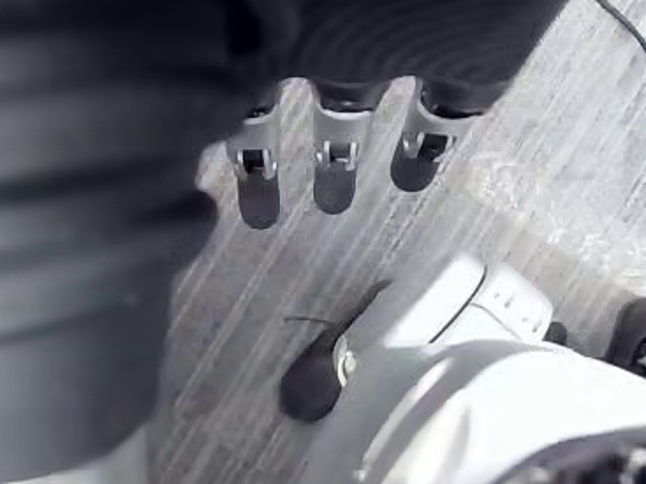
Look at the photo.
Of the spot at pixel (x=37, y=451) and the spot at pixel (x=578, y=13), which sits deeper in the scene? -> the spot at pixel (x=578, y=13)
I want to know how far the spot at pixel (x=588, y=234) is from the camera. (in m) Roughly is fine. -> 0.61 m
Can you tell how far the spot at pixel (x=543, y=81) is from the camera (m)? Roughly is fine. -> 0.60 m
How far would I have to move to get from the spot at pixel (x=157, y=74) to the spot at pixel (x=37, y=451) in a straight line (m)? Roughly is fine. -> 0.04 m
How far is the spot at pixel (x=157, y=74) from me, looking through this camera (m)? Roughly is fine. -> 0.05 m
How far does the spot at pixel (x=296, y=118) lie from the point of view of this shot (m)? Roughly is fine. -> 0.59 m
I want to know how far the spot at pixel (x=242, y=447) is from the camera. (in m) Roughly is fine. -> 0.62 m
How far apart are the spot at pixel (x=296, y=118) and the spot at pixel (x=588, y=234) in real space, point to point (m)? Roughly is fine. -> 0.34 m
